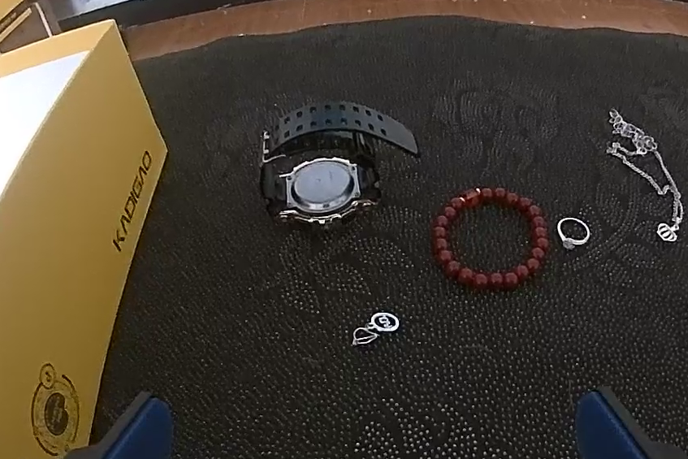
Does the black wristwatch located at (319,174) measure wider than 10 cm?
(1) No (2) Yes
(1)
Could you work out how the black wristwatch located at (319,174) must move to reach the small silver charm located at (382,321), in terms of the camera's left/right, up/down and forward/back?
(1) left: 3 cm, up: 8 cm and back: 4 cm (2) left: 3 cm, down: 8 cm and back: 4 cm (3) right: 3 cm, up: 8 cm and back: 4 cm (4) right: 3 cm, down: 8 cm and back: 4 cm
(4)
